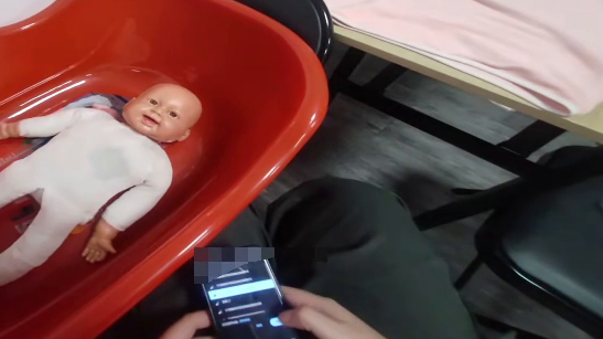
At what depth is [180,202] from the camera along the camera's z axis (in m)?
0.53

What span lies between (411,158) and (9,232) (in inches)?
47.59

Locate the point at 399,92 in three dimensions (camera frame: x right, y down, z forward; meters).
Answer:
(0.363, -0.395, 1.549)

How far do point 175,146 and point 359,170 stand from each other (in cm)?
80.3

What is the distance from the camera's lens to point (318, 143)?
49.55 inches

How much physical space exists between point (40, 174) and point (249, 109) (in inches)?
12.91

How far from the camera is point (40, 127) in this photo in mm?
461

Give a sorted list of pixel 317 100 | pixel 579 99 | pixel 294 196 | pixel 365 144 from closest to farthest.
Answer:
1. pixel 317 100
2. pixel 579 99
3. pixel 294 196
4. pixel 365 144

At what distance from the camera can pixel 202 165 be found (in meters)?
0.55

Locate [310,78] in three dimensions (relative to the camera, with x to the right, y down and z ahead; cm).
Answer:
(1.8, -14.1, 44.4)

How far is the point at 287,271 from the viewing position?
1.883 ft

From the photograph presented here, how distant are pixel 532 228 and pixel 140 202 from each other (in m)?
0.63

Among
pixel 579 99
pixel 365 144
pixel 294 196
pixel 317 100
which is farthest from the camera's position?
pixel 365 144

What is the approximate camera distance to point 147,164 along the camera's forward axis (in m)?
0.48

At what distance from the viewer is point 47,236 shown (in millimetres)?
416

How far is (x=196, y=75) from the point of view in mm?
509

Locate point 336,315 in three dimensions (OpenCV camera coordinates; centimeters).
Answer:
(2.0, 17.1, 42.7)

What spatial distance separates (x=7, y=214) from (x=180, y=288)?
28.2 centimetres

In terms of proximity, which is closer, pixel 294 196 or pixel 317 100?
pixel 317 100

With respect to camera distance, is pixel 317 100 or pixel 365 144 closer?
pixel 317 100

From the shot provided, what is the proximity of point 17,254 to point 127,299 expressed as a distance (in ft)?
0.70

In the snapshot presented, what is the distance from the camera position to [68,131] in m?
0.45

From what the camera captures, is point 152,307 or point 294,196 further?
point 294,196
